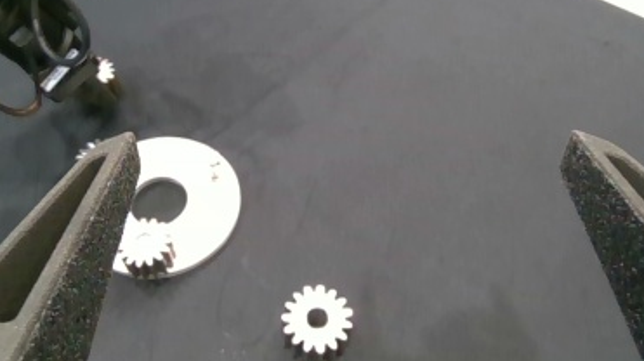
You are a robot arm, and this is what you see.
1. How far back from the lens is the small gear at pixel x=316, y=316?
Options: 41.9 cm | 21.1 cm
41.9 cm
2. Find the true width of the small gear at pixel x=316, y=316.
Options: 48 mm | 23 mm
48 mm
